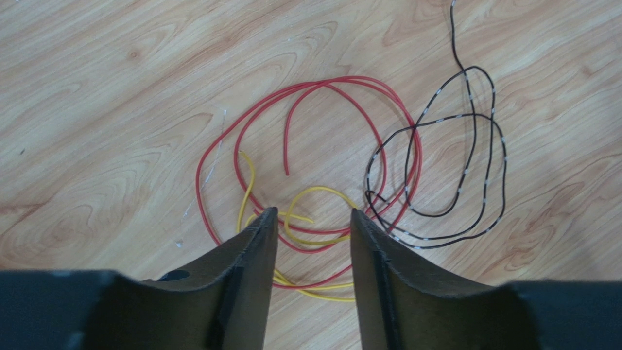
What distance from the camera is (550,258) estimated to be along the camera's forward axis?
222mm

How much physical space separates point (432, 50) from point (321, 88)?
0.076 meters

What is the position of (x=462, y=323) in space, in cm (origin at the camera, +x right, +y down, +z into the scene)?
(2.0, 2.0, 4.2)

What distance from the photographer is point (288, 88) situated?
0.618ft

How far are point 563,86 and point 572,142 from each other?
0.040 meters

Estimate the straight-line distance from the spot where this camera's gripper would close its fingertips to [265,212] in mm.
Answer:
25

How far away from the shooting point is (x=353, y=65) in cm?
19.5

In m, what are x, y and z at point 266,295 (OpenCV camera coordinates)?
(-0.017, 0.041, 0.109)

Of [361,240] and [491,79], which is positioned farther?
[491,79]

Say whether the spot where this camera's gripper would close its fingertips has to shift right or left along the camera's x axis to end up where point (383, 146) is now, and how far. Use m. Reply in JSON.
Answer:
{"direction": "right", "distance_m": 0.043}

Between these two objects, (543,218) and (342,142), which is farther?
(543,218)

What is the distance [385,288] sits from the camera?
2.86 inches

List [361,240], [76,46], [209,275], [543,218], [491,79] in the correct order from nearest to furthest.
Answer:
[209,275], [361,240], [76,46], [491,79], [543,218]

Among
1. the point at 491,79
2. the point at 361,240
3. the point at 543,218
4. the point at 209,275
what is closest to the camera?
the point at 209,275

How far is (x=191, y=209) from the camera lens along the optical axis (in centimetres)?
19.0

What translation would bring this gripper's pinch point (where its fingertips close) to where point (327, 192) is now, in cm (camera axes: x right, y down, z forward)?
(0.8, -1.0, 5.0)

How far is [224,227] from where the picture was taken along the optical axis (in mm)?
193

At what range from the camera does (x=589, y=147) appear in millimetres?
220

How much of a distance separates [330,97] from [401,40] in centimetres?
5.8

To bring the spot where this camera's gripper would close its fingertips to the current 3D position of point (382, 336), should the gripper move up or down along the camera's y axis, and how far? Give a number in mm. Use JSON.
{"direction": "down", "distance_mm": 19}

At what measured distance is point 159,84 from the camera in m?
0.183

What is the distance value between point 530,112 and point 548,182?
0.166ft

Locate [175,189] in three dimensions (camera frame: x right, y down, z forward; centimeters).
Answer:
(-8.4, 0.7, 18.8)

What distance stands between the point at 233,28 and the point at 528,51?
19.3 centimetres

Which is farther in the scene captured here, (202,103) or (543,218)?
(543,218)

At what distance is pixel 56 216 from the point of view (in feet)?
0.593

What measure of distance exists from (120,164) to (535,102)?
26.9 centimetres
